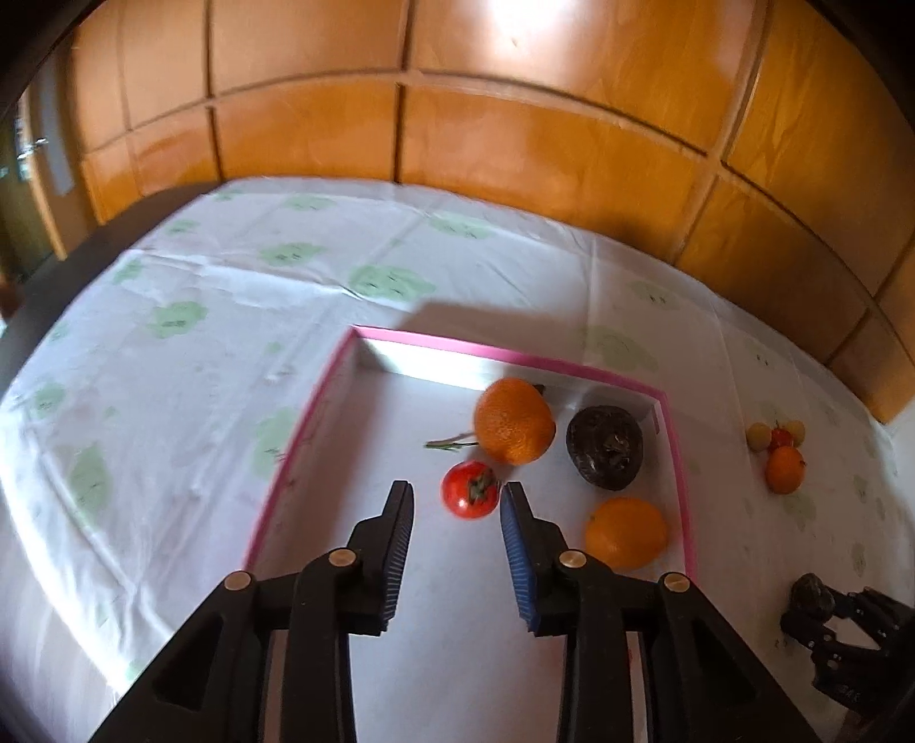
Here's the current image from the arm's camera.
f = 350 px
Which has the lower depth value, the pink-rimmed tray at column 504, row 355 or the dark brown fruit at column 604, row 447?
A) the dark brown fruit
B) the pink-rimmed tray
A
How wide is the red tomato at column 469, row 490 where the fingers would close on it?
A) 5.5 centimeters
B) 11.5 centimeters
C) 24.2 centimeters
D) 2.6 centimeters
D
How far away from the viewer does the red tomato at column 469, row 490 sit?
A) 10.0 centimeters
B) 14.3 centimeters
B
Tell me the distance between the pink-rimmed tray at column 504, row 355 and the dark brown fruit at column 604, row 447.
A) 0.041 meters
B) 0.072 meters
B
